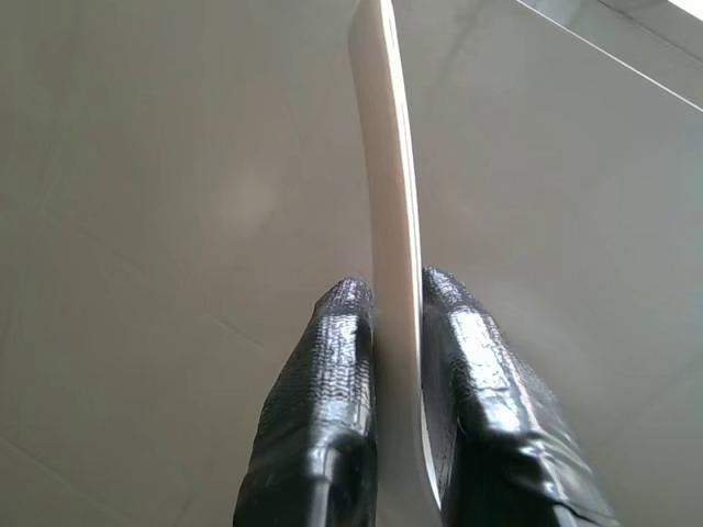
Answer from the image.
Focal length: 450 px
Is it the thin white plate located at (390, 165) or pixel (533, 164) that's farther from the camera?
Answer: Pixel (533, 164)
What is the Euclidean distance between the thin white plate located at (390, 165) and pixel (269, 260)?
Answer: 19.9 cm
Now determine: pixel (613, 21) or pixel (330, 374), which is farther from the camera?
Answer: Pixel (613, 21)
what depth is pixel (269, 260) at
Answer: 27.0 cm
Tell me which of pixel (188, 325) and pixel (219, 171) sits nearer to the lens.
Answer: Pixel (219, 171)
